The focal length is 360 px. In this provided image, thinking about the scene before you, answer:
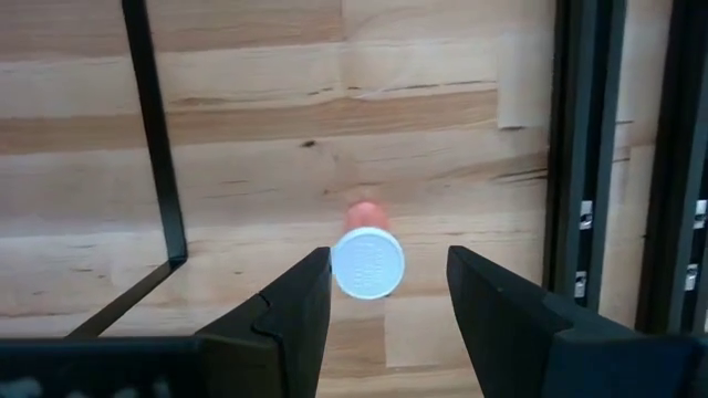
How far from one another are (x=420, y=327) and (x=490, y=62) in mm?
147

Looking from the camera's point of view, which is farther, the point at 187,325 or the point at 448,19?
the point at 187,325

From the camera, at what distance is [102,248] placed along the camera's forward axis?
19.4cm

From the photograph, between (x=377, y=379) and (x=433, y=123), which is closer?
(x=433, y=123)

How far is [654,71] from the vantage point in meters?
0.173

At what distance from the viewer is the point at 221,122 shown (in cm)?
18.0

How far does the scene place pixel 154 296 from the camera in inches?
7.86

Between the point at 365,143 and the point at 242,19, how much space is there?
0.083 metres

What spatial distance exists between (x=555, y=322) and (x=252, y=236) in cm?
16.0

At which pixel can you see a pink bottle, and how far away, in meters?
[368, 258], 0.124 meters

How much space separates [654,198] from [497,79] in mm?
104

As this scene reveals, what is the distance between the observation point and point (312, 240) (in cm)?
19.3

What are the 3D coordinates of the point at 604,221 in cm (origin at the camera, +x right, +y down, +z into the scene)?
(11.6, 1.0, 17.0)

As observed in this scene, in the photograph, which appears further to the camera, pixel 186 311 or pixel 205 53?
pixel 186 311

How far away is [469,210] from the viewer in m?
0.191

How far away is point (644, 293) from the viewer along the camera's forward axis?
0.197m

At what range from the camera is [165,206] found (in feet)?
0.617

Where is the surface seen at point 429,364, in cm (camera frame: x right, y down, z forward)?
(4.0, 9.7, 21.0)
